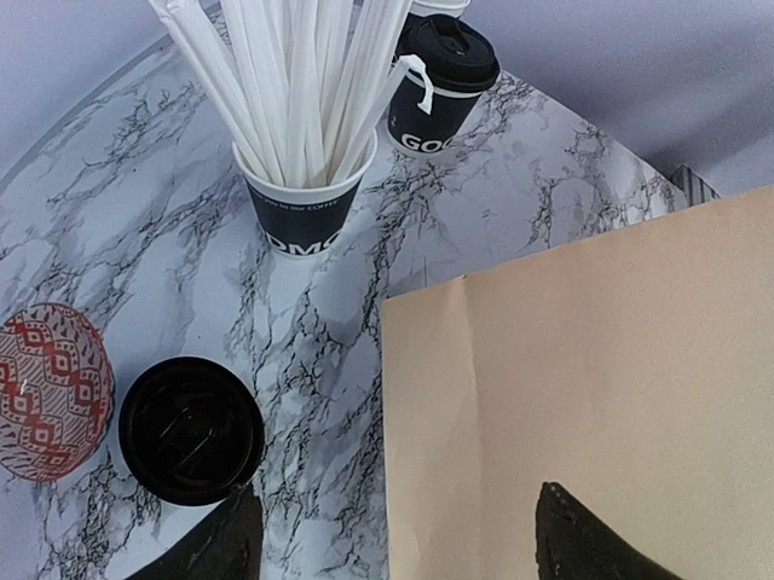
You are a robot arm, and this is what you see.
Gripper fingertips — closer to the takeout coffee cup at (463, 67) or the black lid at (191, 423)?
A: the takeout coffee cup B: the black lid
B
my fingertips and the red patterned bowl at (55, 367): how far apart?
A: 156 mm B: 85 mm C: 287 mm
C
